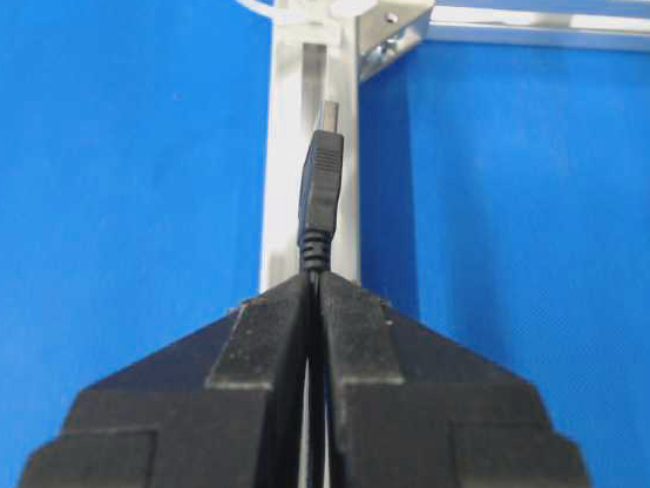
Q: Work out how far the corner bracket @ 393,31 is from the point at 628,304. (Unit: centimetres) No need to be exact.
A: 12 cm.
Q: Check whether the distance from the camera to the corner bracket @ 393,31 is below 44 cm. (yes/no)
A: Yes.
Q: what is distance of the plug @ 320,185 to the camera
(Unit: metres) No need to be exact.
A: 0.15 m.
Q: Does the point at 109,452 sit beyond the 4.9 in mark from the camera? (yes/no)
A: No.
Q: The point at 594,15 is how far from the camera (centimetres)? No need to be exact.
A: 29 cm.
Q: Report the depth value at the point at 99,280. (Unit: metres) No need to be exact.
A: 0.25 m.
